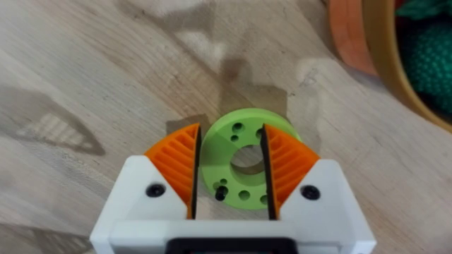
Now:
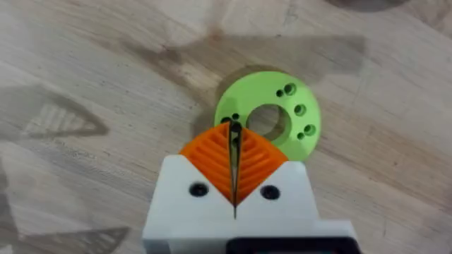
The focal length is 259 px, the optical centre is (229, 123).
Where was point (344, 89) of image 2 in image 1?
[339, 157]
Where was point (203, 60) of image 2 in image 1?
[211, 99]
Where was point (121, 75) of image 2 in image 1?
[126, 94]
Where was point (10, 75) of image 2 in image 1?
[13, 68]
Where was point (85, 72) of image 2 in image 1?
[91, 83]
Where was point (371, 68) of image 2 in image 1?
[371, 144]
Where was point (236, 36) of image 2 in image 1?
[250, 84]
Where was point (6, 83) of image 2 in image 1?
[7, 74]
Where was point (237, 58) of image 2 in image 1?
[245, 106]
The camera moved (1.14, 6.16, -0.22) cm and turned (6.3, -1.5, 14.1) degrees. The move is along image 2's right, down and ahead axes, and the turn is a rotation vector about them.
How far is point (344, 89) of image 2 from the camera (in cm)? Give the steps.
In image 1: (339, 157)
Lens distortion: small
Corrected for the turn = (339, 157) rotated by (-6.3, 1.5, -14.1) degrees = (357, 157)
Disparity in y = 157 - 89 = 68 px
Pixels from centre = 157 - 123 = 34 px
Depth = (focal length * move down - pixels from centre * move ahead) / disparity = (259 * 6.16 - 34 * (-0.22)) / 68 = (1595.44 - (-7.48)) / 68 = 1602.92 / 68 = 23.6 cm
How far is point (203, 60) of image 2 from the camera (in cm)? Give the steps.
In image 1: (211, 99)
Lens distortion: small
Corrected for the turn = (211, 99) rotated by (-6.3, 1.5, -14.1) degrees = (216, 132)
Disparity in y = 132 - 60 = 72 px
Pixels from centre = 132 - 123 = 9 px
Depth = (focal length * move down - pixels from centre * move ahead) / disparity = (259 * 6.16 - 9 * (-0.22)) / 72 = (1595.44 - (-1.98)) / 72 = 1597.42 / 72 = 22.2 cm
